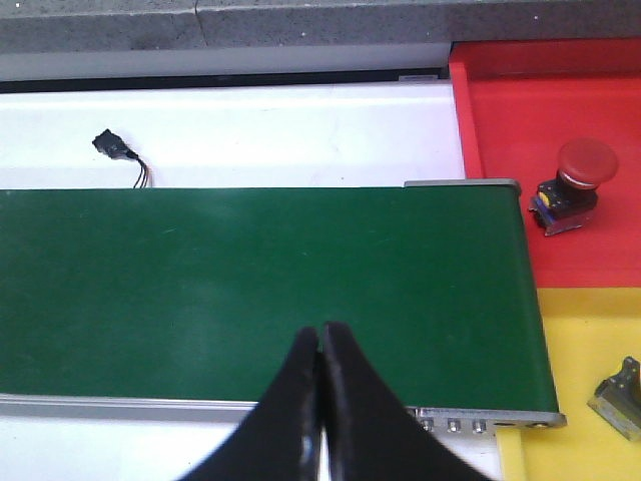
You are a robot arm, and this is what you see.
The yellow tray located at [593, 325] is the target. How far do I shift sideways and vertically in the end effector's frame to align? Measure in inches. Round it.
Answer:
Move 7 in to the right and 4 in down.
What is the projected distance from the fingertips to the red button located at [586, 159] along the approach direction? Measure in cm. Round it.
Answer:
It's 22 cm.
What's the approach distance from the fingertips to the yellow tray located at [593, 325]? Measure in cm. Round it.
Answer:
20 cm from the fingertips.
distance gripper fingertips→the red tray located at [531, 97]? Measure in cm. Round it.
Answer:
42 cm, roughly.
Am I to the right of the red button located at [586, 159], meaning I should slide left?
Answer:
No.
